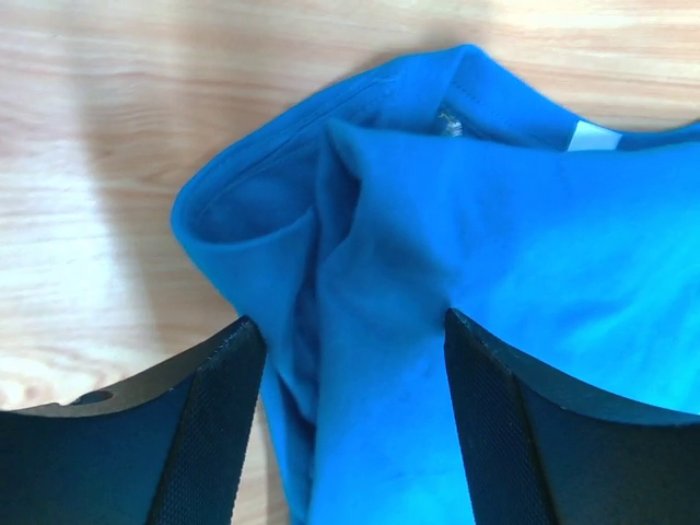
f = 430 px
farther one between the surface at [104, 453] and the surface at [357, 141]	the surface at [357, 141]
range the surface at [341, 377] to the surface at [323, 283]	3.2 cm
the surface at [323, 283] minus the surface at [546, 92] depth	-2.4 cm
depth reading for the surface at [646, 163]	14.8 cm
